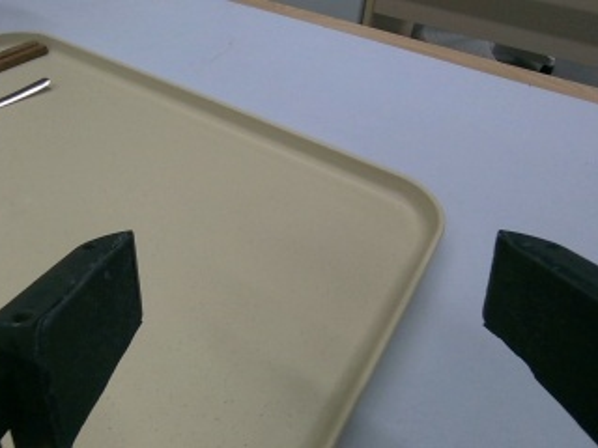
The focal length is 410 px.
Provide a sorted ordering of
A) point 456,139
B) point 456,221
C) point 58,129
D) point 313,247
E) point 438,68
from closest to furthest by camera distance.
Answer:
point 313,247, point 456,221, point 58,129, point 456,139, point 438,68

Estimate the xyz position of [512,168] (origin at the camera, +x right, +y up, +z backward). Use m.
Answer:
(0.135, 0.035, -0.264)

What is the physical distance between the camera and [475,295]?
18.9 cm

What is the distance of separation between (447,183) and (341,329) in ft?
0.413

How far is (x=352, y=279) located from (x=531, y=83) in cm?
32.9

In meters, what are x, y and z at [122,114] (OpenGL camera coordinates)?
(-0.120, 0.074, -0.268)

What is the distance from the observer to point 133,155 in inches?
9.38

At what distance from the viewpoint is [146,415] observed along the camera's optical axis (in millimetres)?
137

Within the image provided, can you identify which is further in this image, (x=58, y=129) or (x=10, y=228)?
(x=58, y=129)

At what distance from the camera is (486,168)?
10.30 inches

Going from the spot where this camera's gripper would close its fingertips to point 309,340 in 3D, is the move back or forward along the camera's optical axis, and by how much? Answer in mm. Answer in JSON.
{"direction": "forward", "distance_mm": 50}

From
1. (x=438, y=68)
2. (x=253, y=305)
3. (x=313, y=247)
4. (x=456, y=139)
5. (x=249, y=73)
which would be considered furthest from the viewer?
(x=438, y=68)

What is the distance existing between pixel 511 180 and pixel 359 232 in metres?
0.114

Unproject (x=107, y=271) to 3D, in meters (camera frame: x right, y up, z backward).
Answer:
(-0.036, -0.009, -0.074)

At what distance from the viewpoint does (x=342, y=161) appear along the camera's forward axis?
24.0 centimetres

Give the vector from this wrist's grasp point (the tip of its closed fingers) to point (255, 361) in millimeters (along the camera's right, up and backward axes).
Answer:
(-20, -46, -42)

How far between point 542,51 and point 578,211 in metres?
1.250

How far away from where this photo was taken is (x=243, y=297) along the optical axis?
175 mm

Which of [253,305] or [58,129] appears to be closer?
[253,305]

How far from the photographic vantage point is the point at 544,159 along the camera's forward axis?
0.275 metres

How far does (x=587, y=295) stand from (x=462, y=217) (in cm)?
15.9

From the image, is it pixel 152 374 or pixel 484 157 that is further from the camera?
pixel 484 157

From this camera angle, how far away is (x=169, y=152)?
24.4cm

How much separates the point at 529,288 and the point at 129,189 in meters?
0.194

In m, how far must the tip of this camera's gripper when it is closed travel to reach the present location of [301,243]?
0.087

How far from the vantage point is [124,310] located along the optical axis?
8.1cm

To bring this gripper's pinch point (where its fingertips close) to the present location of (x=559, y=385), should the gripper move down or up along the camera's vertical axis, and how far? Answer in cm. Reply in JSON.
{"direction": "down", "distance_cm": 2.5}
